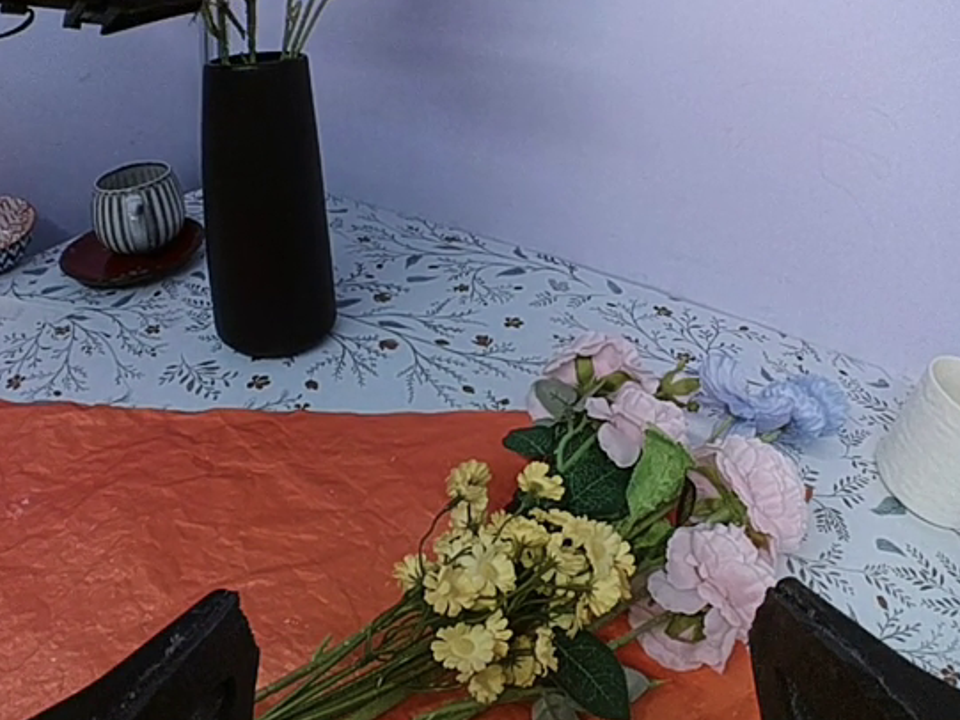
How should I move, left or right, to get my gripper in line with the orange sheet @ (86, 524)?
Left.
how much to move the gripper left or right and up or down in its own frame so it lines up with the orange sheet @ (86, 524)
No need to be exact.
23 centimetres to the left, 13 centimetres down.
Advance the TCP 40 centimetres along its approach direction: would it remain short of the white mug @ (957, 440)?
No.
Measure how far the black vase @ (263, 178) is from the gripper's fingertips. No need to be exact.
34 centimetres.
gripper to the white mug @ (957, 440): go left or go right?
Right.
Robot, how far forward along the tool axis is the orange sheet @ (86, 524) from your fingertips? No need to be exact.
13 centimetres.
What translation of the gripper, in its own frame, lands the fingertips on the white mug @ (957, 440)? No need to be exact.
29 centimetres to the right, 11 centimetres down, 17 centimetres forward.
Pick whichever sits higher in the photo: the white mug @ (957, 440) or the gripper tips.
The white mug @ (957, 440).
